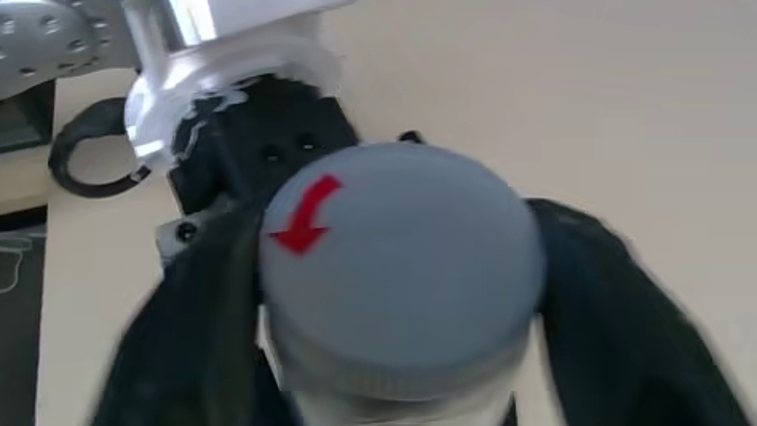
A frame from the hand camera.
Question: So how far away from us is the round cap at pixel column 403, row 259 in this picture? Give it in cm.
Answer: roughly 10.8cm

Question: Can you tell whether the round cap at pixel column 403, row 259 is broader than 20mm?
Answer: yes

